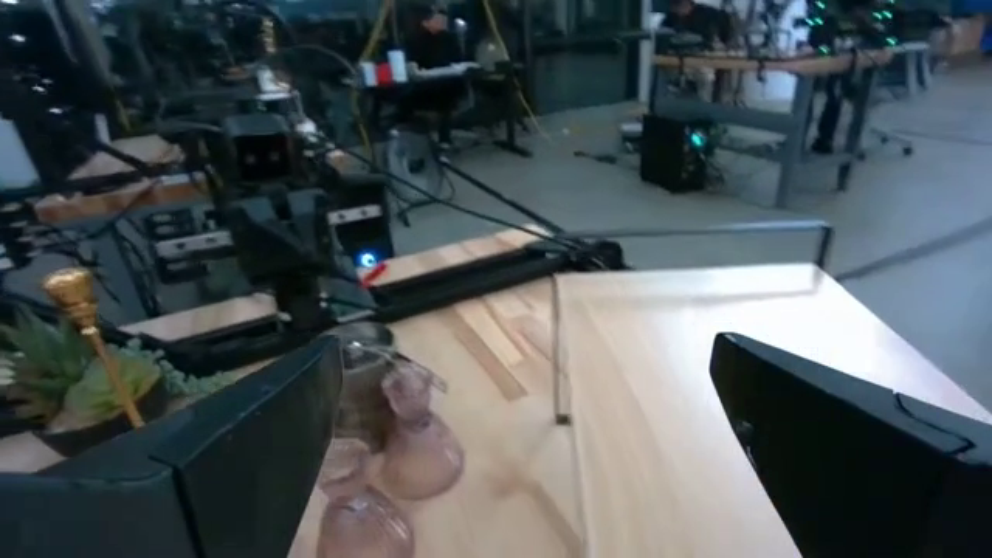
How far laterally do the gripper fingers have to travel to be aligned with the gold candlestick at column 67, row 285 in centimetres? Roughly is fine. Just the number. Count right as positive.

-30

Distance the end effector must still advance to draw even with the gold candlestick at column 67, row 285 in centimetres? Roughly is fine. Just the number.

21

